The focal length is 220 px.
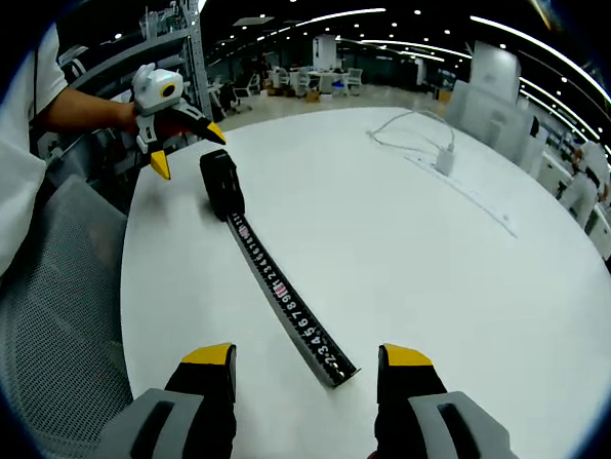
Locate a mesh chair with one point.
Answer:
[58, 316]

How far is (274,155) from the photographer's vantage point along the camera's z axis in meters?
0.432

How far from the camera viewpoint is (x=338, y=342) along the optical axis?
6.66 inches

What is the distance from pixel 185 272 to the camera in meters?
0.224

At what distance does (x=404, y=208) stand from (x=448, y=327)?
0.604 feet

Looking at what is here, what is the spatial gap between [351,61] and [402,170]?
213.99 inches

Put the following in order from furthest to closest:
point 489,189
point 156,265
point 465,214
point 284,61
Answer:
point 284,61
point 489,189
point 465,214
point 156,265

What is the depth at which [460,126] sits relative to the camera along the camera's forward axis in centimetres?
76.6

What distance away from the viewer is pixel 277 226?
27.6 centimetres

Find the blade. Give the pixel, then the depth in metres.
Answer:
(285,290), 0.197 metres

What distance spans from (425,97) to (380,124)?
537.7cm

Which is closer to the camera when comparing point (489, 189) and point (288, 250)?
point (288, 250)

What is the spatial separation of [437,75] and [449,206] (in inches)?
235.24

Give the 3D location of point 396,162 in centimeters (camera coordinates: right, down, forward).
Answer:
(19.0, -14.1, 41.3)

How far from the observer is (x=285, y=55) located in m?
3.900

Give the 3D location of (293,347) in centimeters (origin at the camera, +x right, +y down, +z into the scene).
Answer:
(-1.0, 10.1, 16.6)

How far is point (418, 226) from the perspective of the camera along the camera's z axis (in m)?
0.273

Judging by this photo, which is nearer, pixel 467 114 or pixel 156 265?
pixel 156 265

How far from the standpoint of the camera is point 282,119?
64.4 centimetres
